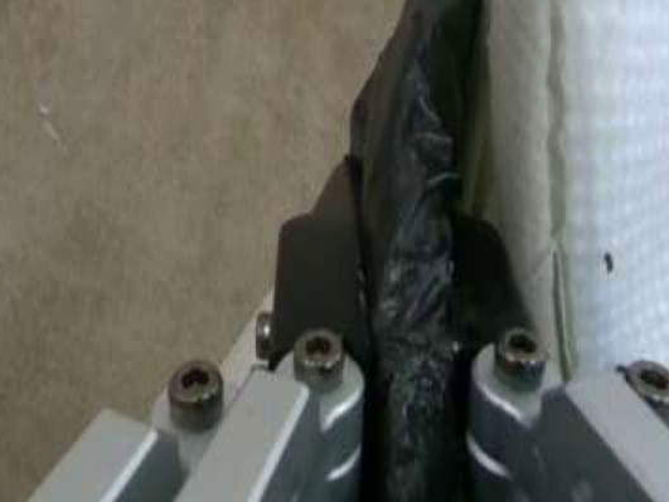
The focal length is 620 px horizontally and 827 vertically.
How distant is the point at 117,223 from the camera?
0.547m

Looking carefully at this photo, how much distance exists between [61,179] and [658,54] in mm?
527

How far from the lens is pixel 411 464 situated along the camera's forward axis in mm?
90

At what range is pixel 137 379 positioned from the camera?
493mm

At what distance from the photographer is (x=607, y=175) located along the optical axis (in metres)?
0.100

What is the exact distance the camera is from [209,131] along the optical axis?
648mm

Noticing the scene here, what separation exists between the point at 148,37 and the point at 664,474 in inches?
26.52

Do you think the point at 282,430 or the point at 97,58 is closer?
the point at 282,430

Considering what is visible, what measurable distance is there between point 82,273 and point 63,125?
122 mm

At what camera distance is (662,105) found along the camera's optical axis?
0.340ft

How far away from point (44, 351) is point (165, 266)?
11.9 cm

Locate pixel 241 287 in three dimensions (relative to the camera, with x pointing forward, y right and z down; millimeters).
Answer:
(580, -87, 25)

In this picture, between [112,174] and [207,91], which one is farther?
[207,91]

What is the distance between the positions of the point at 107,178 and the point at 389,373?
0.523 m

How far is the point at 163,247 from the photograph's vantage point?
559 mm

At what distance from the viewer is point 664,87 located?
4.06 inches

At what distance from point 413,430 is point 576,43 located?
0.050m

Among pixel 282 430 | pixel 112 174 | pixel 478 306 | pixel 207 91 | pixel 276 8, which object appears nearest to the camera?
pixel 282 430

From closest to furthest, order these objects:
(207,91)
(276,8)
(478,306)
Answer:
(478,306)
(207,91)
(276,8)

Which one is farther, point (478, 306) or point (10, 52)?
point (10, 52)

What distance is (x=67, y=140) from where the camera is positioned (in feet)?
1.832

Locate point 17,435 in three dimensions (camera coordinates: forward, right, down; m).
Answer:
(0.432, -0.223, 0.097)

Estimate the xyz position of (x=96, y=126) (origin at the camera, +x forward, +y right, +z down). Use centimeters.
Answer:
(58.0, -22.7, -9.0)
